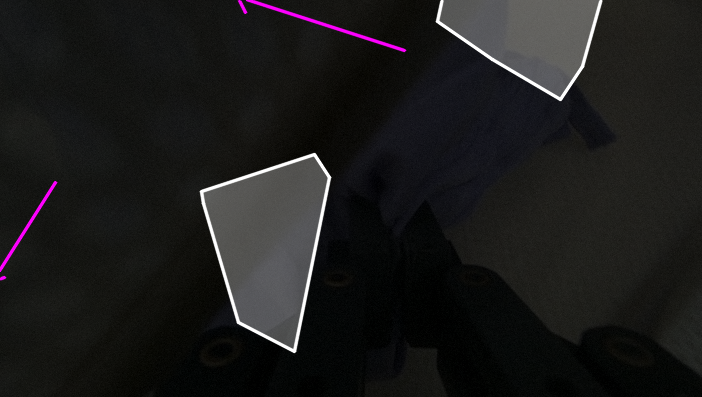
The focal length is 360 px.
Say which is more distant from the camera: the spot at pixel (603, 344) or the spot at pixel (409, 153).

spot at pixel (409, 153)

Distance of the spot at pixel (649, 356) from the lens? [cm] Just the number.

5.1

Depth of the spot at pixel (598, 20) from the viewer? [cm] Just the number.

17.8

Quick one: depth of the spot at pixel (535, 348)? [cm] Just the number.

5.2

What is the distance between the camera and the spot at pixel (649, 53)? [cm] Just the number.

16.5

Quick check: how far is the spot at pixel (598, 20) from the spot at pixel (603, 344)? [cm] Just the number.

18.8

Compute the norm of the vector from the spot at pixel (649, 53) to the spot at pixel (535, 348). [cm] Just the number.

18.2

